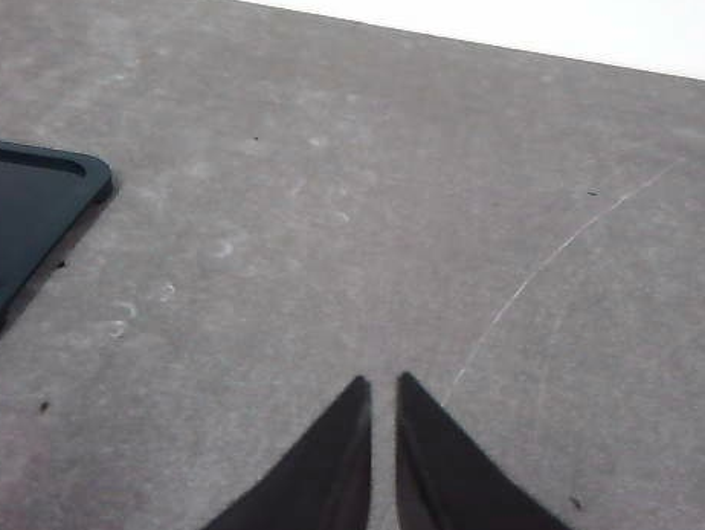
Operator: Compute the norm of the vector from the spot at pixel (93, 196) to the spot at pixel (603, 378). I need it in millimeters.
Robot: It comes to 264 mm.
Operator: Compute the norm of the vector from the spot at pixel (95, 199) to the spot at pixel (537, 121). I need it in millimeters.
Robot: It comes to 345 mm.
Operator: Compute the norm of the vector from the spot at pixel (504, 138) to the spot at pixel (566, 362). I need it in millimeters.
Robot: It comes to 238 mm.
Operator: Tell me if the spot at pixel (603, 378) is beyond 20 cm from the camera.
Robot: Yes
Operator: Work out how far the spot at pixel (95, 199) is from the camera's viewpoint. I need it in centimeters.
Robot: The spot at pixel (95, 199) sits about 35.8 cm away.
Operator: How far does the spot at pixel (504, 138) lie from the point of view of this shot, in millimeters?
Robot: Depth: 508 mm.
